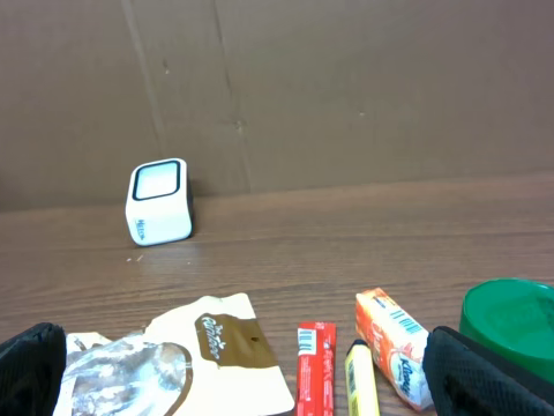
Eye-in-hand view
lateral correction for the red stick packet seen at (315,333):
right
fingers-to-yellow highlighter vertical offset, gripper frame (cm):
down: 14.9
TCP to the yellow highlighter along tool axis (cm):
13.2
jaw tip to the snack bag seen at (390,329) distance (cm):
20.6
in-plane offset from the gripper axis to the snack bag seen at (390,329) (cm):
right: 10.1, then down: 11.9
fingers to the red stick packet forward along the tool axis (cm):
18.2
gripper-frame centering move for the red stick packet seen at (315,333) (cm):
right: 5.9, then down: 16.7
